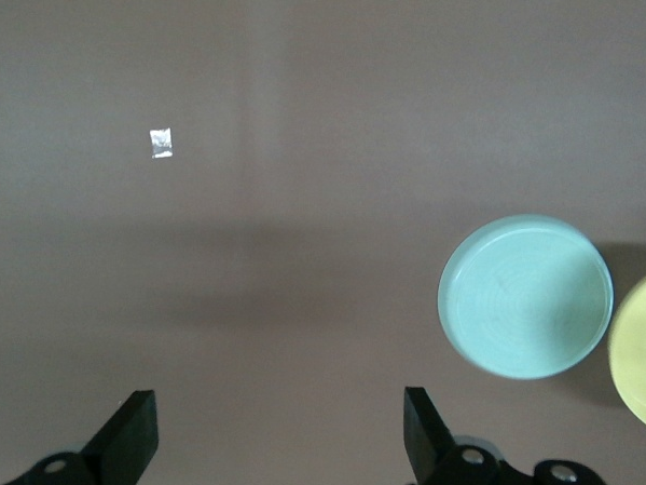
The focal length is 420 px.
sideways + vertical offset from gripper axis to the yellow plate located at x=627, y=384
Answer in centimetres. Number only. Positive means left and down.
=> -30.9, 9.4
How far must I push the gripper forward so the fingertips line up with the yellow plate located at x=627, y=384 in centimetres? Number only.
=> 21.8
